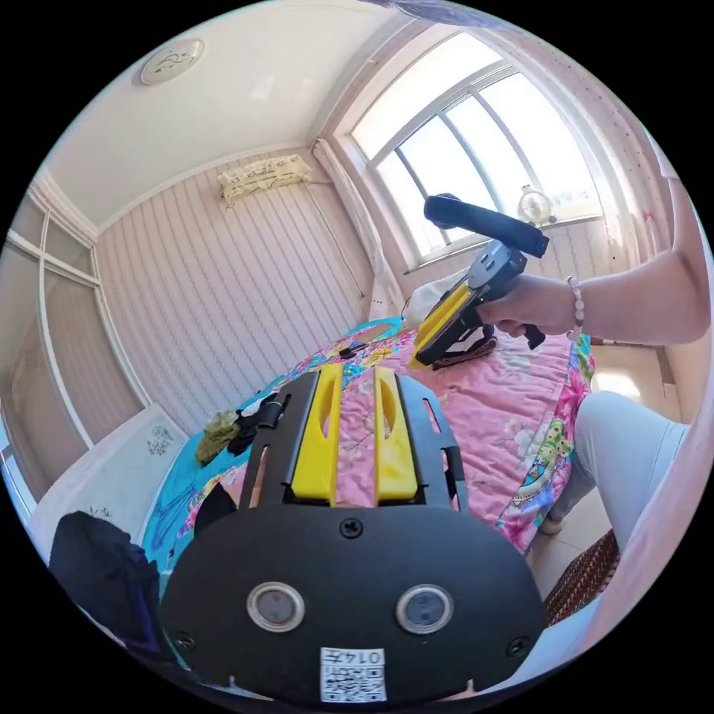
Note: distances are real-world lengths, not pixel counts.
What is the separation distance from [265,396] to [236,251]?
1.54m

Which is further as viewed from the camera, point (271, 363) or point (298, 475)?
point (271, 363)

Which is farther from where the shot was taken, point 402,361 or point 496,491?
point 402,361

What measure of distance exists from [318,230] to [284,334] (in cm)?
133.0

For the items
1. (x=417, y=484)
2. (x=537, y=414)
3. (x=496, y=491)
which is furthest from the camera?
(x=537, y=414)

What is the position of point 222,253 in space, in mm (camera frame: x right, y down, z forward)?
(-1417, -1169, 1735)

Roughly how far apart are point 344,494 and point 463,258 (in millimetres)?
2051

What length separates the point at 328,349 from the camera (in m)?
2.13

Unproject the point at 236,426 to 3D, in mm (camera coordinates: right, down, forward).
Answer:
(-851, 431, 1290)

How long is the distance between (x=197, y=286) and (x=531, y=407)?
256.8 centimetres

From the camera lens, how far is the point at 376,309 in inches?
94.31

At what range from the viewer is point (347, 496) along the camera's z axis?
0.49 m

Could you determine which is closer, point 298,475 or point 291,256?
point 298,475

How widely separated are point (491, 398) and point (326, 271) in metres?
2.25

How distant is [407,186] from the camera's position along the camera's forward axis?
1781 millimetres

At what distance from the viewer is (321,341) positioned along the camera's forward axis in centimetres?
234.8

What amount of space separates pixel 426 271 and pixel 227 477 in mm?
2439

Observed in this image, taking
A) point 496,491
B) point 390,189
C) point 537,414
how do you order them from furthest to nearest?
point 390,189 > point 537,414 > point 496,491

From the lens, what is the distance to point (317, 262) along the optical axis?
7.335 feet

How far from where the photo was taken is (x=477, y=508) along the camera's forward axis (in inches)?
12.34

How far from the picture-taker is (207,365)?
69.96 inches

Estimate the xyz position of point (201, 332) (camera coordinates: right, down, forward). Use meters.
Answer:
(-1.561, -0.320, 1.724)

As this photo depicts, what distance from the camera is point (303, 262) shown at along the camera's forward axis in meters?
2.16
